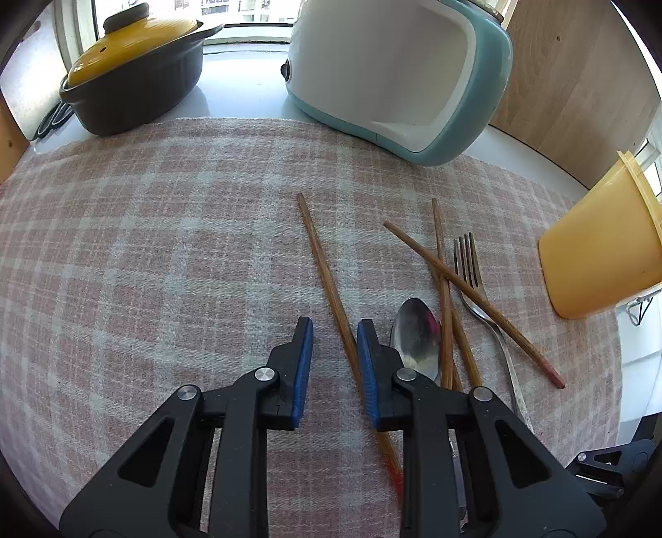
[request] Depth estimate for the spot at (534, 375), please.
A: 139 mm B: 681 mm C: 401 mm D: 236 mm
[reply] A: 139 mm
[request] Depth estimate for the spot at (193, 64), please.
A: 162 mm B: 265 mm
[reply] A: 162 mm
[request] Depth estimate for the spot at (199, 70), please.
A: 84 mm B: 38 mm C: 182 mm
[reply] C: 182 mm
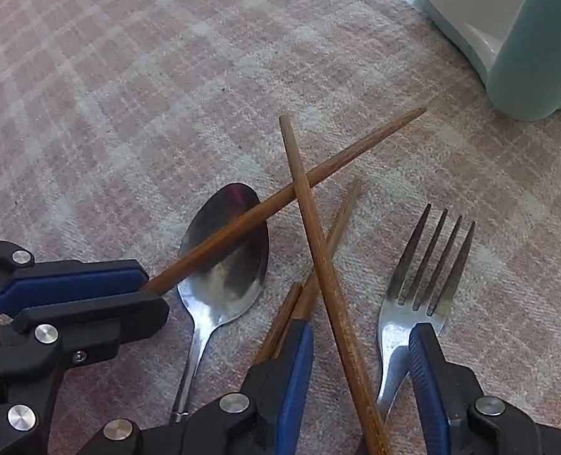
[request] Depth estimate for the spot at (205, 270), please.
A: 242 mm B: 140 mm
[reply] B: 140 mm
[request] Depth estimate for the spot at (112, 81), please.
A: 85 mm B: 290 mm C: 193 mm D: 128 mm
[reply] C: 193 mm
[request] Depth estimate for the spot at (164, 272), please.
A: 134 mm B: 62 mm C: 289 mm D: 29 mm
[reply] A: 134 mm
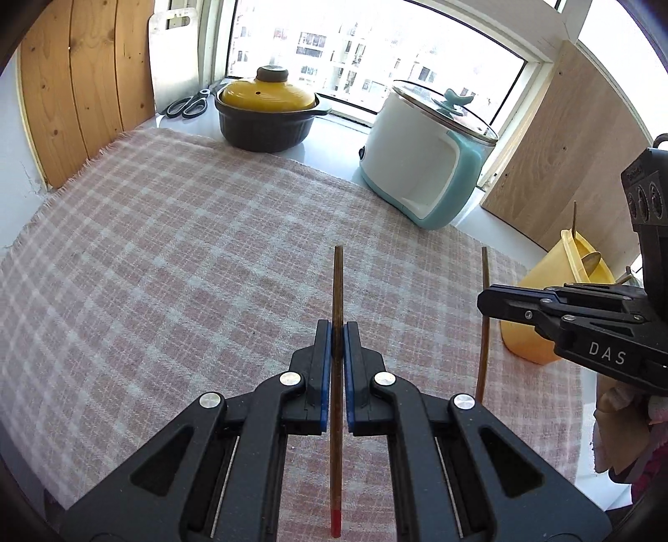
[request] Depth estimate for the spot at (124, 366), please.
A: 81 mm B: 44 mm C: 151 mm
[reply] C: 151 mm
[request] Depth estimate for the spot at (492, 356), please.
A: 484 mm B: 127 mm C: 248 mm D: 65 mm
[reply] C: 248 mm
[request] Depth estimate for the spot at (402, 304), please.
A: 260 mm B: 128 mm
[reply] A: 260 mm
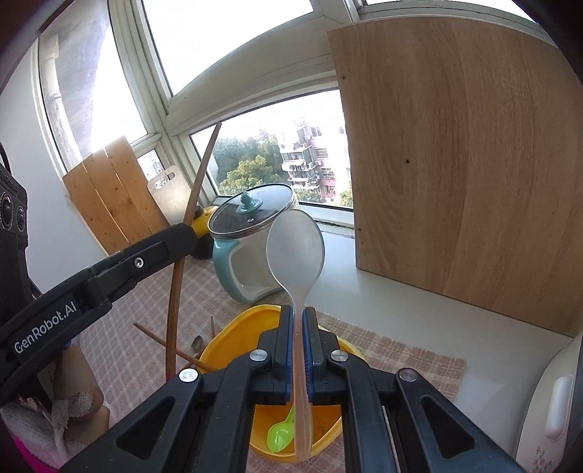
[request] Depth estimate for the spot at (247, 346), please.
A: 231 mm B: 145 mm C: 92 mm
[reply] A: 231 mm
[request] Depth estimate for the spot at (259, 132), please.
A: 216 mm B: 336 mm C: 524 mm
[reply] C: 524 mm
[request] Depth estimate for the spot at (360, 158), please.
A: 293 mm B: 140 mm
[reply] A: 293 mm
